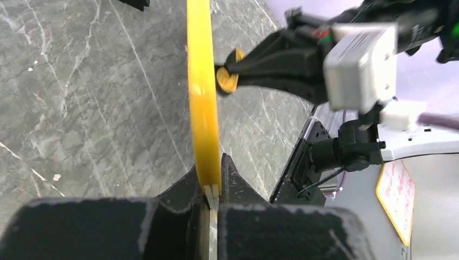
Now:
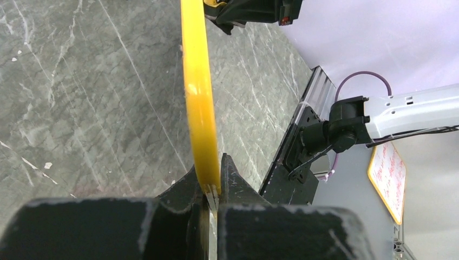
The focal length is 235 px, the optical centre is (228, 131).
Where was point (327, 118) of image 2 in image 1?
[336, 134]
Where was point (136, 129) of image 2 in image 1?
[146, 141]
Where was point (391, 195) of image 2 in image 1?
[399, 215]
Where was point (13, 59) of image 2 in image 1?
[29, 69]
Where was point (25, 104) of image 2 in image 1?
[38, 114]
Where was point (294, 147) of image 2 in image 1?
[303, 163]
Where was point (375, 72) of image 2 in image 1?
hidden
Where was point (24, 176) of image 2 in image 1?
[32, 187]
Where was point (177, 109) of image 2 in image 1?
[187, 122]
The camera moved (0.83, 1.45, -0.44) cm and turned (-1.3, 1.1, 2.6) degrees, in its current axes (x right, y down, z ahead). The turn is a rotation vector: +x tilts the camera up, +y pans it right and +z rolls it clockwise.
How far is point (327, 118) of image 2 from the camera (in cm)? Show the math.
Match in image 1: (336, 134)
Lens distortion: small
Corrected for the turn = (336, 134) rotated by (1.3, -1.1, -2.6) degrees = (331, 124)
Disparity in y = 124 − 118 = 6 px, too small to triangulate
Depth ≈ 63.7 cm
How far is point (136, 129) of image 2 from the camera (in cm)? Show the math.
Match in image 1: (146, 141)
Lens distortion: small
Corrected for the turn = (146, 141) rotated by (1.3, -1.1, -2.6) degrees = (141, 140)
Disparity in y = 140 − 129 = 11 px
Pixels from centre = 140 − 131 = 9 px
Depth = (focal length × move down − pixels from centre × move ahead) / disparity = (235 × 1.45 − 9 × (-0.44)) / 11 = (340.75 − (-3.96)) / 11 = 344.71 / 11 = 31.3 cm
